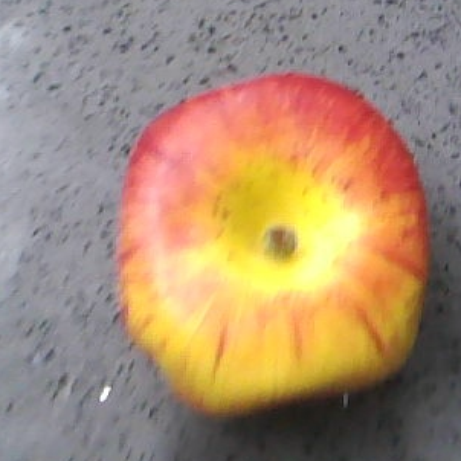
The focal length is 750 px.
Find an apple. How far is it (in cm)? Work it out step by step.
Position in the image: (275, 228)
Edge pixels: (237, 84), (303, 398)
Span in the image = √((303 - 237)² + (398 - 84)²) = 321 px
Physical span ≈ 6.3 cm
Depth = focal length × physical span / span in the image = 750 × 6.3 / 321 = 14.7 cm
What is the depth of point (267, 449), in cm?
19.0
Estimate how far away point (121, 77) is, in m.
0.219
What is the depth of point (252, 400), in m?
0.140
